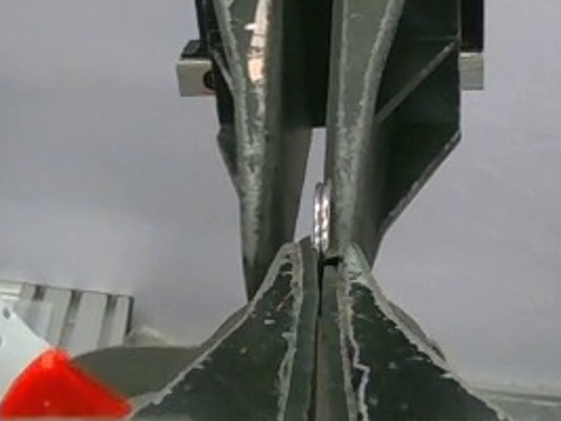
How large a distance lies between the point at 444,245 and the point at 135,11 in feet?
1.069

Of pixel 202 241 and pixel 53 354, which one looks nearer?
pixel 53 354

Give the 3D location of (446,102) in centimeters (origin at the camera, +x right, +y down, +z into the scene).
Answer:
(4.1, -2.7, 22.0)

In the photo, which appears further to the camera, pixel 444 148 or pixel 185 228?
pixel 185 228

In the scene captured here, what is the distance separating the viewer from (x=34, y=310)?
0.744 meters

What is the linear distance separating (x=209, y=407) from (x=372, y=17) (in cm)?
10.8

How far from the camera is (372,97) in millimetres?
172

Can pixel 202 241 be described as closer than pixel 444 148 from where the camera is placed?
No

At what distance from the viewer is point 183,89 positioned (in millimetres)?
240

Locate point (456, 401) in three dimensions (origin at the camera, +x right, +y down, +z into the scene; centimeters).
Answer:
(1.6, 1.7, 8.4)

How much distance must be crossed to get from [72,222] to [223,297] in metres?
0.144

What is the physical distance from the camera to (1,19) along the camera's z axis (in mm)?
666

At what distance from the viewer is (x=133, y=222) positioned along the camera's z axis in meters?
0.754

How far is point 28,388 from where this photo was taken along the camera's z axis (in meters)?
0.431

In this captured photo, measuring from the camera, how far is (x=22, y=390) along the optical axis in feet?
1.408

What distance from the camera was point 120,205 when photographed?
74.6 cm

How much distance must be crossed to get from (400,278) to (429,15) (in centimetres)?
60.2
